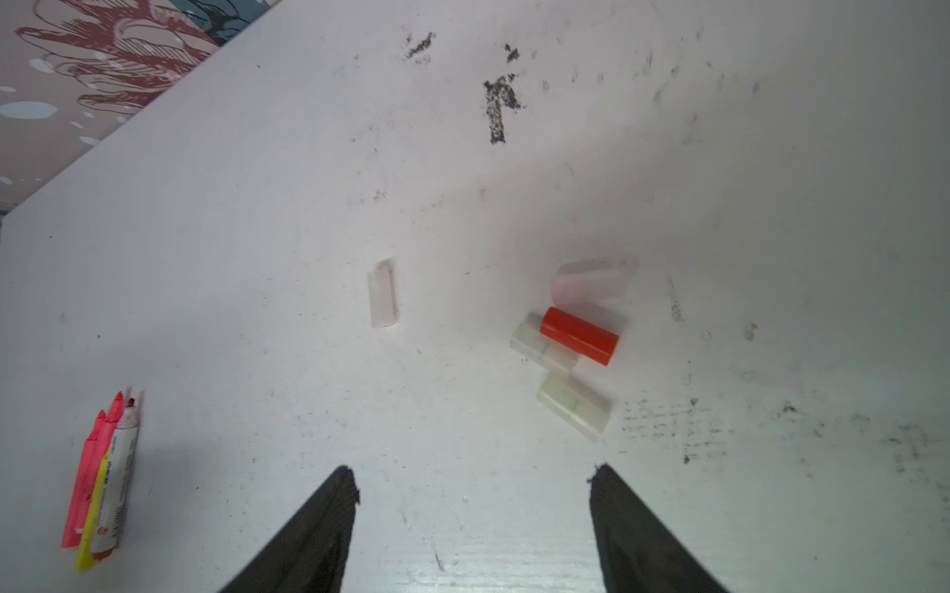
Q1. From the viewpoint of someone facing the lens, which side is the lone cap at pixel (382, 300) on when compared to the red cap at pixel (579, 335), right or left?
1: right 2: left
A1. 1: right

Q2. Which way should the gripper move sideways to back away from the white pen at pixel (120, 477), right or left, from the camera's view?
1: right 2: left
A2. 1: right

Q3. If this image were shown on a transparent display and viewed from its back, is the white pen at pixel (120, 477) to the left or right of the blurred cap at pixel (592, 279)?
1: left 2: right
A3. 2: right

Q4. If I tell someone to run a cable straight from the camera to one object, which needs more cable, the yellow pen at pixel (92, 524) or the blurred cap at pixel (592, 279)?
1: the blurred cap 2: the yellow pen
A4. 2: the yellow pen

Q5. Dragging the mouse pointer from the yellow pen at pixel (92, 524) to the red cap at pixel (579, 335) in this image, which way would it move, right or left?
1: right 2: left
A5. 1: right

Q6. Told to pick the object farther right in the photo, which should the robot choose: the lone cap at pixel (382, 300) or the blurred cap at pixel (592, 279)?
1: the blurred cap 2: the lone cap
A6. 1: the blurred cap

